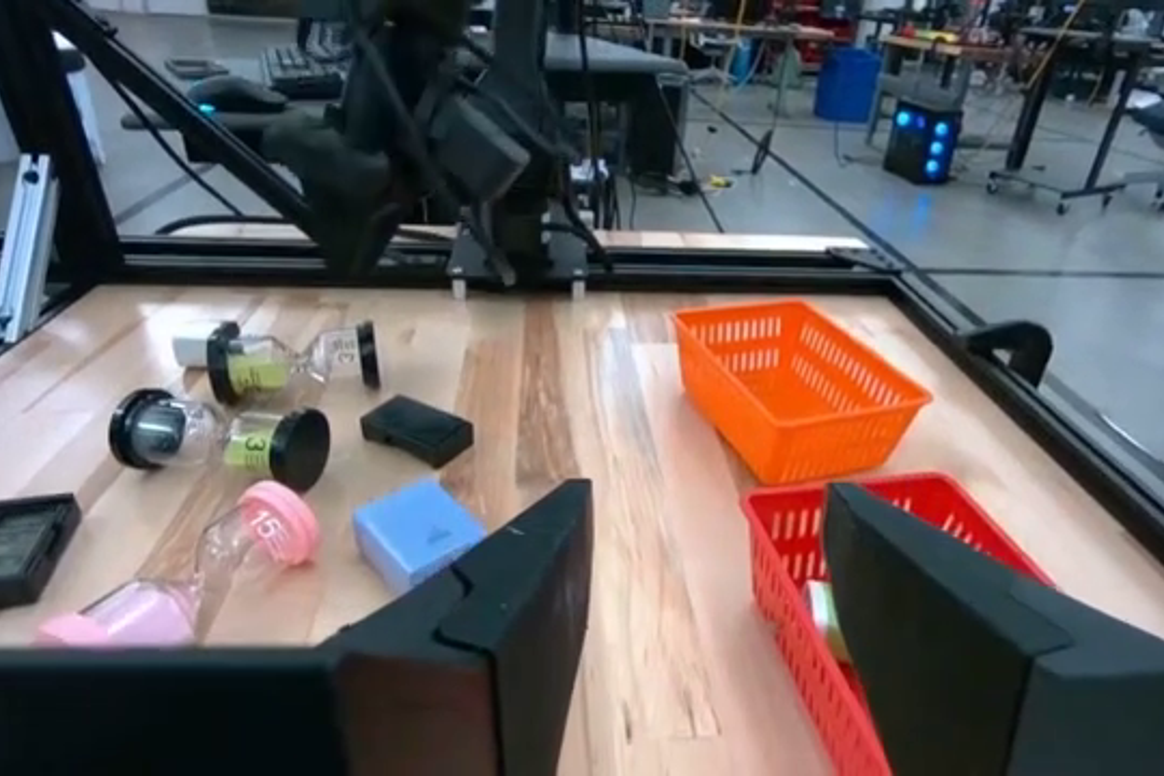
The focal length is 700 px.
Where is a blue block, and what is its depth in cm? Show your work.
Position in the image: (414, 527)
Opposite edges: (366, 561), (456, 501)
Apparent size = √((456 - 366)² + (561 - 501)²) = 108 px
Physical size ≈ 5.0 cm
Distance = focal length × physical size / apparent size = 700 × 5.0 / 108 = 32.4 cm
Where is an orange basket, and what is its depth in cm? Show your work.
Position in the image: (802, 397)
Opposite edges: (676, 313), (881, 463)
Apparent size = √((881 - 676)² + (463 - 313)²) = 254 px
Physical size ≈ 17.1 cm
Distance = focal length × physical size / apparent size = 700 × 17.1 / 254 = 47.1 cm
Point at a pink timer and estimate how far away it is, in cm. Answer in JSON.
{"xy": [147, 611], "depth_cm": 27.6}
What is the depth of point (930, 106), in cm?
449.1
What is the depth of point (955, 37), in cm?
463.2
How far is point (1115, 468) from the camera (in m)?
0.439
